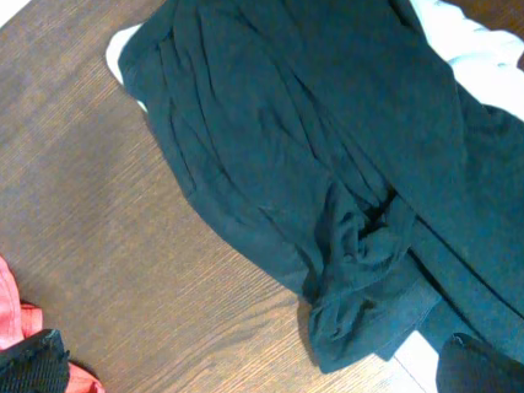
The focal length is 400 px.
The separation between the fingertips and the dark garment located at (x=395, y=197) measures 0.279 m.
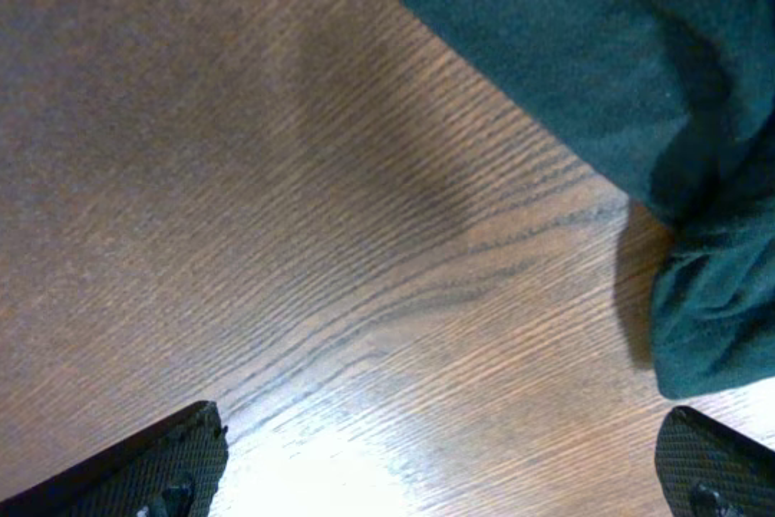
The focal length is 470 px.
The separation between the fingertips and the dark garment located at (x=724, y=101) measures 0.103 m.
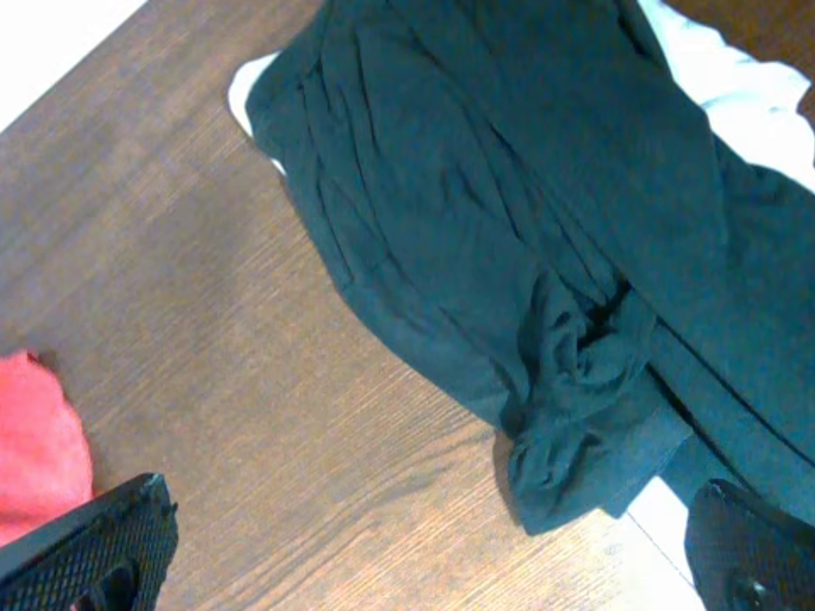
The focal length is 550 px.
The separation between the fingertips and the dark garment located at (x=613, y=282) measures 0.280 m.
